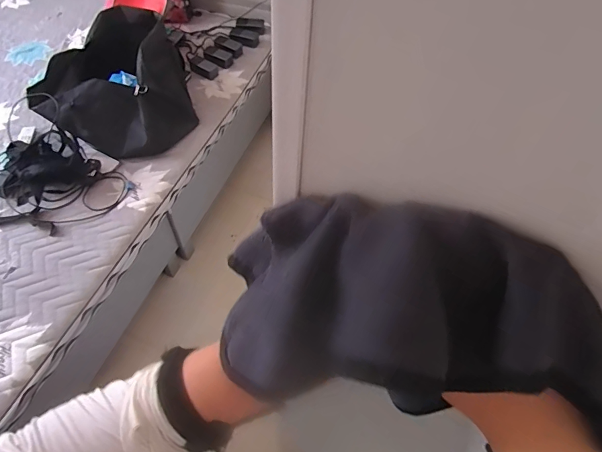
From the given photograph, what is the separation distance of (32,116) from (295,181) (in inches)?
65.77

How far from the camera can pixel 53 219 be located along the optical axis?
126.3 centimetres

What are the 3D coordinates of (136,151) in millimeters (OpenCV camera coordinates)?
(-594, -268, 1409)

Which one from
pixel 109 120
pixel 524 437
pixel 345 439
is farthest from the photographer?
pixel 345 439

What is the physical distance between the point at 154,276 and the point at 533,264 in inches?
55.15

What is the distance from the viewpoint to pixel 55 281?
43.99 inches

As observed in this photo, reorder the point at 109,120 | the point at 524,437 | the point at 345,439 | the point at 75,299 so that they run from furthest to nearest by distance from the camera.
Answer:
1. the point at 345,439
2. the point at 109,120
3. the point at 75,299
4. the point at 524,437

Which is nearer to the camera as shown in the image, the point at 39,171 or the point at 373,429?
the point at 39,171

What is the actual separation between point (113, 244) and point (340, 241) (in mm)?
1170

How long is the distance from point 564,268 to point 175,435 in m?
0.26

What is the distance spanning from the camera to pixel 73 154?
1366mm

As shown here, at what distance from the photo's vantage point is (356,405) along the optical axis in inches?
60.13

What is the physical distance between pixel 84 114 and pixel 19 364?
839 millimetres

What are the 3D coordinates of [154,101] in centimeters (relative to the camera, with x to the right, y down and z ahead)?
(-54.8, -46.5, 146.2)

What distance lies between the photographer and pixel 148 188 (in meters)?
1.33

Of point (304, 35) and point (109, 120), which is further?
point (109, 120)

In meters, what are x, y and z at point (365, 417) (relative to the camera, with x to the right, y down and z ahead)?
(0.223, 0.680, 1.500)

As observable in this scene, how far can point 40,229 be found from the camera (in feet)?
3.98

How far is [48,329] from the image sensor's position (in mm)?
1034

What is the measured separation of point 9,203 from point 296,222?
143.1cm

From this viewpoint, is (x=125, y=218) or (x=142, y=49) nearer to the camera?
(x=125, y=218)

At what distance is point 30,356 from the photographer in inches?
39.15

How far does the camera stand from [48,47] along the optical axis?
1.86 meters
